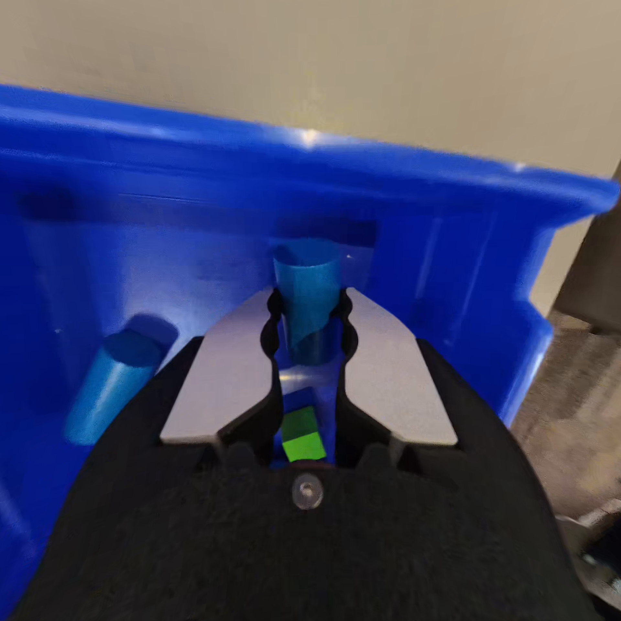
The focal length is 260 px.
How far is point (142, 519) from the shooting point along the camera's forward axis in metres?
0.04

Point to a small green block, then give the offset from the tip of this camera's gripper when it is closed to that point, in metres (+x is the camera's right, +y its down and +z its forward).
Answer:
(302, 437), offset (-0.005, 0.095, 0.031)

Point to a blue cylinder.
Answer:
(307,285)

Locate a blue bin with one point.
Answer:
(437, 188)

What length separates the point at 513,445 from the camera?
6.1 centimetres

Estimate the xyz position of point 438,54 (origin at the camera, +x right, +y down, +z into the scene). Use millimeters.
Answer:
(64, -127, 129)

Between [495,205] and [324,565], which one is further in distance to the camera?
[495,205]

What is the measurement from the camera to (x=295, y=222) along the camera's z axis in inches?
5.83

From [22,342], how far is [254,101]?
0.17 m

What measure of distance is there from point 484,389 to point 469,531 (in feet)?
0.18

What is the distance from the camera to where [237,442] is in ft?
0.20

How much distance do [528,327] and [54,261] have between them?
0.695 ft

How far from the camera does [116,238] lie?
0.14 m

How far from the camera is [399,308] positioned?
13.3 cm

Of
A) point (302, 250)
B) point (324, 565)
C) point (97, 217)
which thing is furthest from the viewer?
point (97, 217)

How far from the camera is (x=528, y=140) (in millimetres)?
149

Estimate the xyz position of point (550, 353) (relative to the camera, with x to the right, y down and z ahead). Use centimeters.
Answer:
(104.0, 18.6, 112.8)

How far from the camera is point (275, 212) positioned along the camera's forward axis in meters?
0.14

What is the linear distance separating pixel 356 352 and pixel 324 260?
0.04 metres

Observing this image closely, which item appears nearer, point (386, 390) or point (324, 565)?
point (324, 565)
